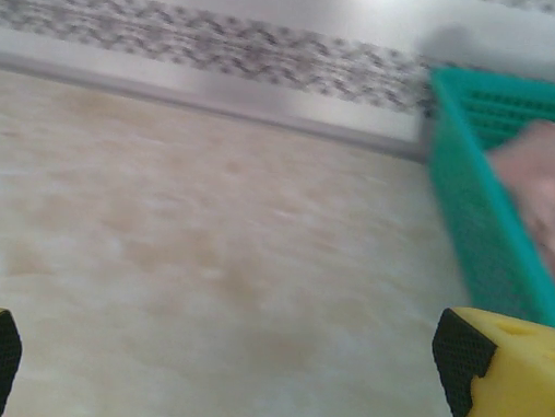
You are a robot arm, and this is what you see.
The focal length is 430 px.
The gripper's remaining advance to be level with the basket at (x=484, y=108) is 34.6cm.
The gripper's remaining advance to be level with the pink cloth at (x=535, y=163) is 24.5cm.
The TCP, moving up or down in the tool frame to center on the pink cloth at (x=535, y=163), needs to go 7.6cm down.
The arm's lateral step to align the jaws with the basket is 26.3cm right.
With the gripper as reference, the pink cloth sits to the right.
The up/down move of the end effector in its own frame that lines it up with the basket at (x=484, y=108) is 6.2cm down.
